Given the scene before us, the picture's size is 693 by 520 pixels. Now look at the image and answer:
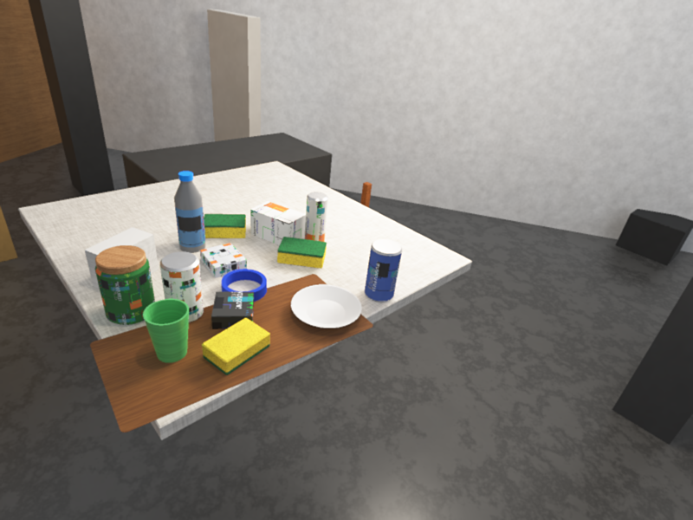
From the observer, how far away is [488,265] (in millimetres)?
2817

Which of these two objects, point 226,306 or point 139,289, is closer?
point 139,289

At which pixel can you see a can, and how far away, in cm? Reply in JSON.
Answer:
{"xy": [316, 216], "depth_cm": 105.8}

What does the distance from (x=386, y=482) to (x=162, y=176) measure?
1.419 m

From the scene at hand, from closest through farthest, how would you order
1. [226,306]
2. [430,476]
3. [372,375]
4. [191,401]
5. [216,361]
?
[191,401], [216,361], [226,306], [430,476], [372,375]

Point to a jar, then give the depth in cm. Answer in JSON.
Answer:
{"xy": [124, 283], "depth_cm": 74.8}

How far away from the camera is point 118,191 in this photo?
1.276 metres

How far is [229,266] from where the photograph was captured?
3.147 ft

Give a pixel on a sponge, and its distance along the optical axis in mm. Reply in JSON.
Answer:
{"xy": [236, 346], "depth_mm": 733}

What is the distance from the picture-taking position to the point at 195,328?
80.8 cm

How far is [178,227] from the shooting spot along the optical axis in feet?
3.289

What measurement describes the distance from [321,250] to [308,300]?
0.168m

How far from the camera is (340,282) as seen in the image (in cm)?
98.4

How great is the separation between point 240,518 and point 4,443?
0.851 meters

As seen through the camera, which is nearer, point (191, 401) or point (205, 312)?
point (191, 401)

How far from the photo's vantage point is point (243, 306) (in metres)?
0.828

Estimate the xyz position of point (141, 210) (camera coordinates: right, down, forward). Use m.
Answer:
(-0.560, -0.136, 1.192)

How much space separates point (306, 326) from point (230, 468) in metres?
0.900

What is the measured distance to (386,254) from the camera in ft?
2.862

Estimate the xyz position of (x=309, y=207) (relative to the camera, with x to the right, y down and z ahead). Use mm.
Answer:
(-89, -127, 1053)
